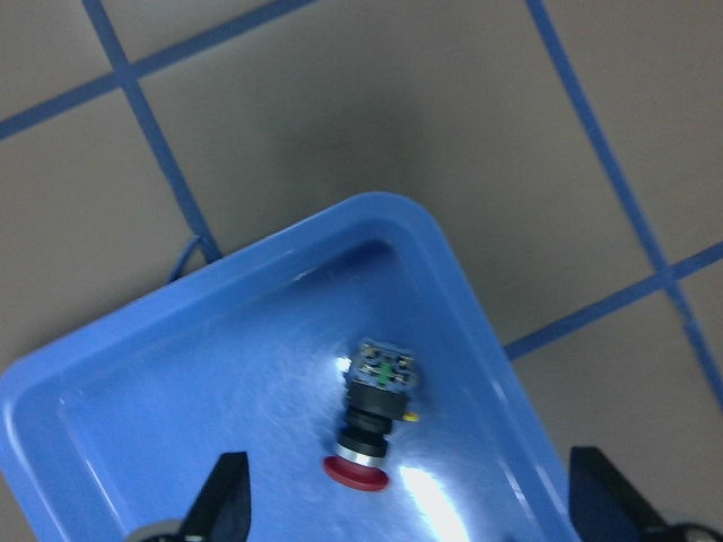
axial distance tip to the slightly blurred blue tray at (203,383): 13 cm
